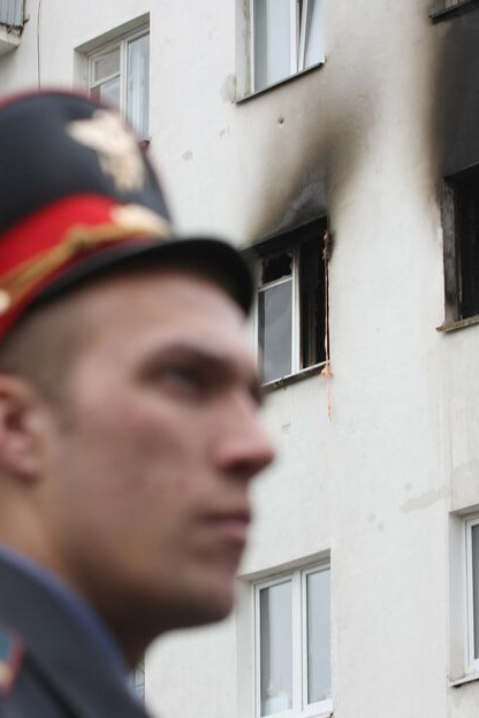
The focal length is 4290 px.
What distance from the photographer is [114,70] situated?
37256 millimetres

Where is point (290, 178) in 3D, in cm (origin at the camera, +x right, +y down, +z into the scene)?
(39, -137, 3274)

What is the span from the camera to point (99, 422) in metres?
3.99

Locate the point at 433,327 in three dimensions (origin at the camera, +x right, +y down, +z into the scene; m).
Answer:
(1.37, -0.22, 30.25)

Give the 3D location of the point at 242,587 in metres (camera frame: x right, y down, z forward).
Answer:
(0.02, 1.75, 32.86)

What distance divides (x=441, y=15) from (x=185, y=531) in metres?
27.3

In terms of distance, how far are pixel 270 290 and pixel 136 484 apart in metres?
29.3

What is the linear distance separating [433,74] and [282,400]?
2.86 meters

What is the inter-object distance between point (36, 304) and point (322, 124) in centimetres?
2839

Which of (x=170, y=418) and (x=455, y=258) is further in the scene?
(x=455, y=258)

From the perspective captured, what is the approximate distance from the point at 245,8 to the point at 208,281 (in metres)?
30.9

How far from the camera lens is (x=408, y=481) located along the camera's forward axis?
98.5 feet

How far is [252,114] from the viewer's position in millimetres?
33833

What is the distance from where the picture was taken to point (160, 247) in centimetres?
413

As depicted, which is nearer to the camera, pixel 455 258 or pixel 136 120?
pixel 455 258

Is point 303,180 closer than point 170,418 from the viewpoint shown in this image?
No

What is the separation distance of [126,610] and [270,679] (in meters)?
28.1

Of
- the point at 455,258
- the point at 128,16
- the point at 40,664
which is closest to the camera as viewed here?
the point at 40,664

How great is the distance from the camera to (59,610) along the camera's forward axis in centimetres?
386

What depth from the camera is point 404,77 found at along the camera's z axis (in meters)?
31.4

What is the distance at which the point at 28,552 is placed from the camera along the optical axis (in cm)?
395

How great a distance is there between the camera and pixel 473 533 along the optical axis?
29529 mm

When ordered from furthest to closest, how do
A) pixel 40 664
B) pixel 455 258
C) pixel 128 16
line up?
pixel 128 16, pixel 455 258, pixel 40 664
